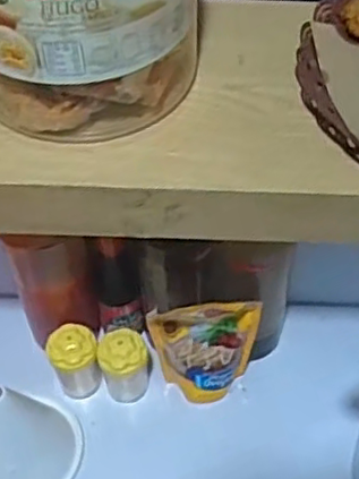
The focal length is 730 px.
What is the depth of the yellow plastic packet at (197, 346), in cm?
64.2
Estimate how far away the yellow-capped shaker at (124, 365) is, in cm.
66.0
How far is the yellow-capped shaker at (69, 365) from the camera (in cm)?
66.7
